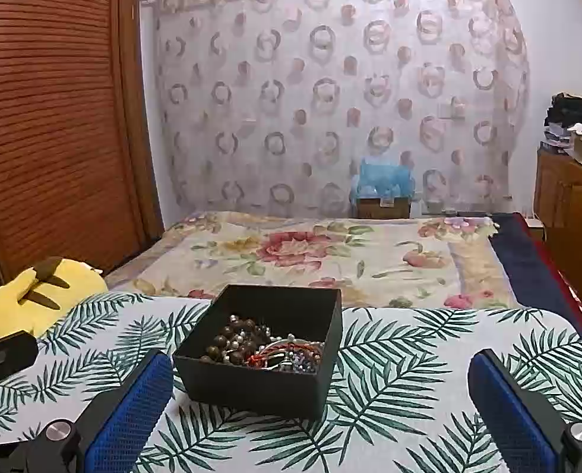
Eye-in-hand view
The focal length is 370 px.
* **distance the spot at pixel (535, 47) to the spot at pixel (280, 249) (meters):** 1.90
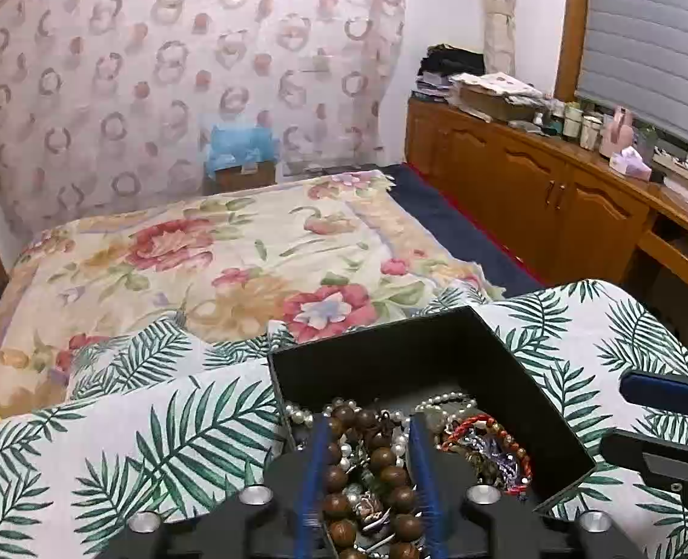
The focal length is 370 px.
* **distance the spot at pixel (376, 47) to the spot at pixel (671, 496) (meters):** 2.14
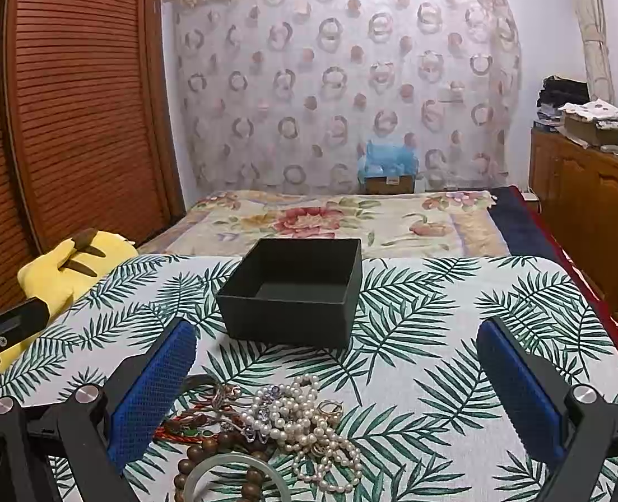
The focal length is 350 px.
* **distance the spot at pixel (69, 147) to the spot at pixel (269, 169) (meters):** 1.52
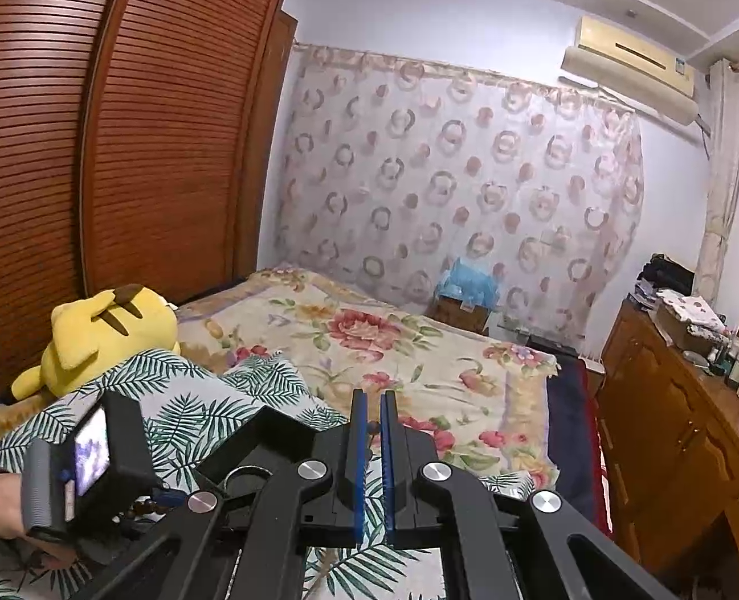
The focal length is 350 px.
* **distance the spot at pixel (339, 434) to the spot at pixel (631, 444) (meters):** 1.77
